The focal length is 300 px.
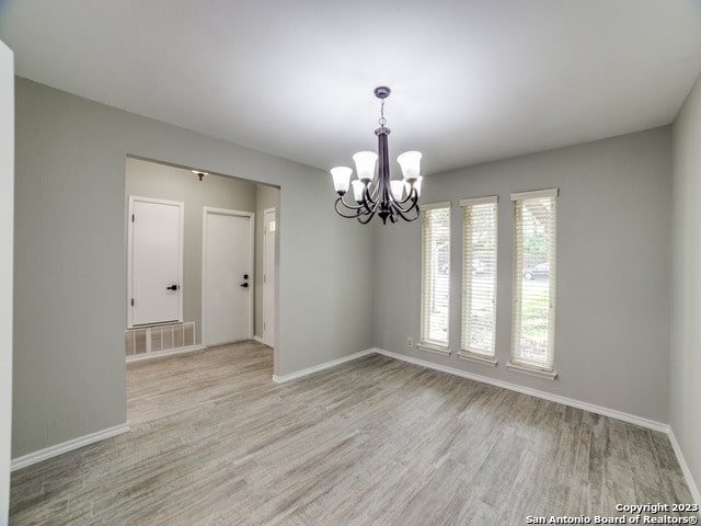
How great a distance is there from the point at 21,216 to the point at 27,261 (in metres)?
0.30

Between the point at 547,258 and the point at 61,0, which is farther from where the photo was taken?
the point at 547,258

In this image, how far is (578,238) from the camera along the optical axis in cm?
299

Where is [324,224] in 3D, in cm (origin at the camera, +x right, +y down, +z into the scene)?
(-35, -52, 408)

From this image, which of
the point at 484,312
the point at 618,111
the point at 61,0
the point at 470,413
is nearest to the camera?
the point at 61,0

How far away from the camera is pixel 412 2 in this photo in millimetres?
1396

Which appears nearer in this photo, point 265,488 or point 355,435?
point 265,488

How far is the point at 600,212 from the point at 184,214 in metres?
5.20

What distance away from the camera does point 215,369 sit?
3.89 m

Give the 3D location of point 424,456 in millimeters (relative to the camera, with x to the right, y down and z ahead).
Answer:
(544, 1422, 2236)

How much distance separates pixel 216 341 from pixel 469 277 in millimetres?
3984

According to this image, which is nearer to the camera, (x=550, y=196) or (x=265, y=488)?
(x=265, y=488)

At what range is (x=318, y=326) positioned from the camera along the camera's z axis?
4.00 m

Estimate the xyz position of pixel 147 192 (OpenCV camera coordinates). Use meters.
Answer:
(-2.86, -1.00, 4.29)

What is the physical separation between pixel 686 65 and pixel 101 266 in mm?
4180

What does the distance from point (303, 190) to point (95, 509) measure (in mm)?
3236

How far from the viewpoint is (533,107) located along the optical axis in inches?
91.7

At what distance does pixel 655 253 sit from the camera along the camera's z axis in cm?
263

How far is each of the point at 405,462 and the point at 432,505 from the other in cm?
39

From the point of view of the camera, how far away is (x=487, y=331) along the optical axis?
3.63m

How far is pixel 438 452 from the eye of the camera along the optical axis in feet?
7.52

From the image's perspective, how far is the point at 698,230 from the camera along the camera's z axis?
1.91 m

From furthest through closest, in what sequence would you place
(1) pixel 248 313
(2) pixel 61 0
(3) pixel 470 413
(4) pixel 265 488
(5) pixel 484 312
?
1. (1) pixel 248 313
2. (5) pixel 484 312
3. (3) pixel 470 413
4. (4) pixel 265 488
5. (2) pixel 61 0
